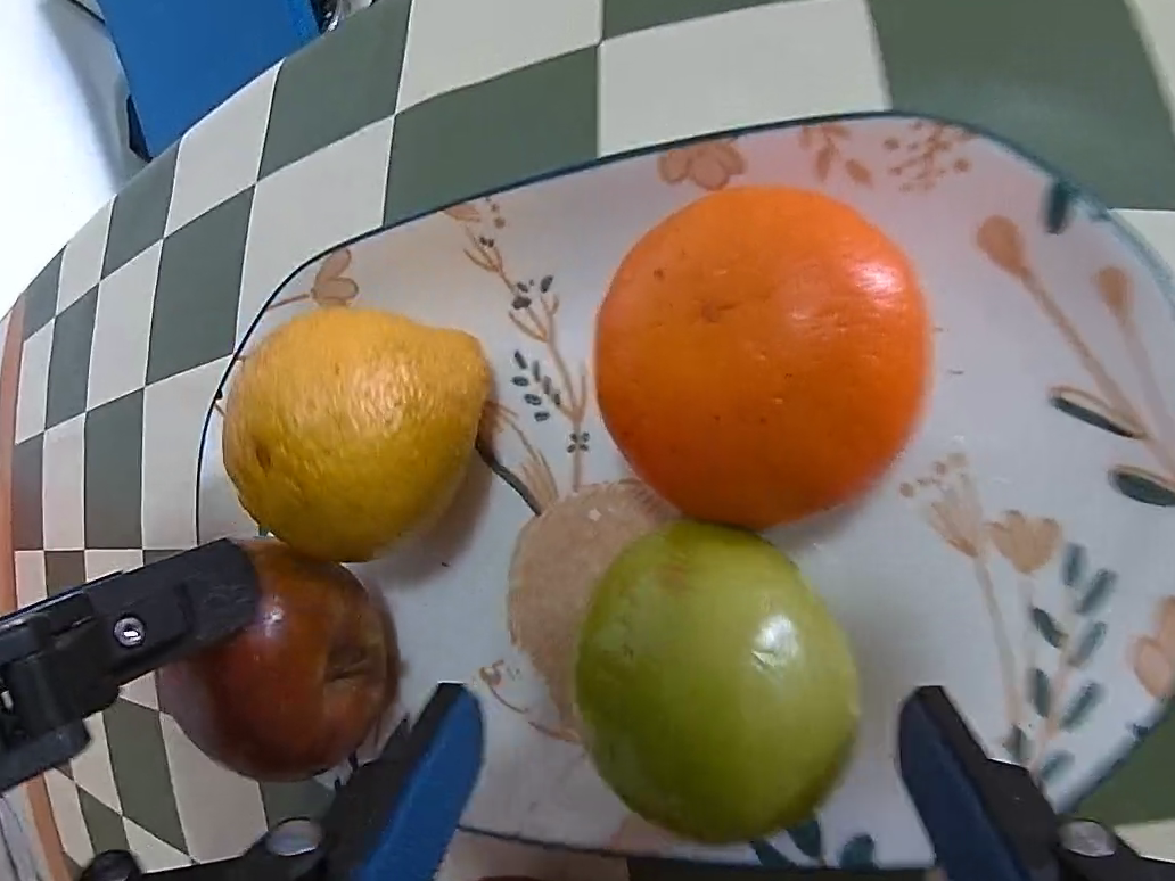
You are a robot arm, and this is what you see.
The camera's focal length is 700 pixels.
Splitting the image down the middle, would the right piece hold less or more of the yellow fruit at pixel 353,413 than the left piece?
Less.
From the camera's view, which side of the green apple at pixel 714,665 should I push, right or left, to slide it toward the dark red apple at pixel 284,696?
Right.
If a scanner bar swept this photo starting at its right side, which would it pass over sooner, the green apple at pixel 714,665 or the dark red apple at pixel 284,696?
The green apple.
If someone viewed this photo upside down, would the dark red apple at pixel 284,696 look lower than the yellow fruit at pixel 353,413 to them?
No.
